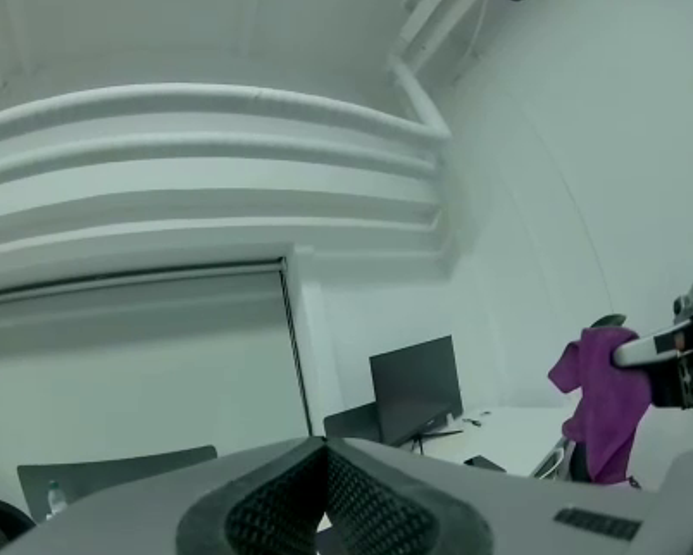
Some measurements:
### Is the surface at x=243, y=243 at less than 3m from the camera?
yes

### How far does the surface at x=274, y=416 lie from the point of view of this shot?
Roughly 1.07m from the viewpoint.

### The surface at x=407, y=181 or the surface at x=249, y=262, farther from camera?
Farther: the surface at x=407, y=181

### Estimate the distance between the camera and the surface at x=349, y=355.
Maybe 1.14m.

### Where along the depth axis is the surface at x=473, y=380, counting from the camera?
It's 1.43m away.

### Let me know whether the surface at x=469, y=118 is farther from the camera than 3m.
no

